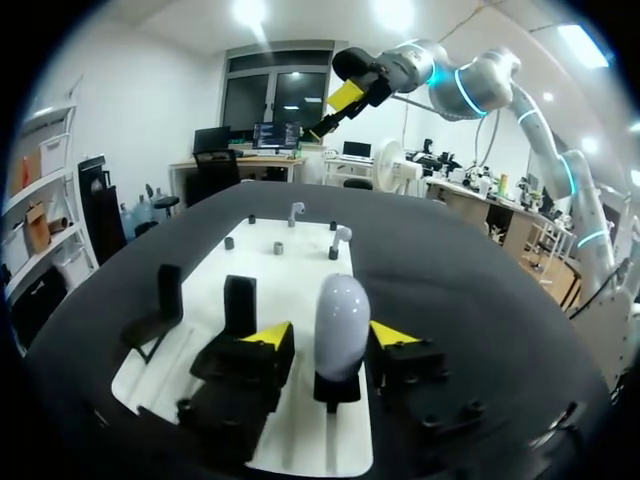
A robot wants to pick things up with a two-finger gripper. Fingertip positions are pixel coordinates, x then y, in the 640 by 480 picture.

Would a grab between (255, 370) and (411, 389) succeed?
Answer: No

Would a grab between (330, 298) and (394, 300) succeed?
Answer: No

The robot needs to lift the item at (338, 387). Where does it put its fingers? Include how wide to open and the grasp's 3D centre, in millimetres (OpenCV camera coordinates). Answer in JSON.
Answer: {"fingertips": [[289, 347], [382, 351]], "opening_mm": 44, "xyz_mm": [4, 50, 89]}

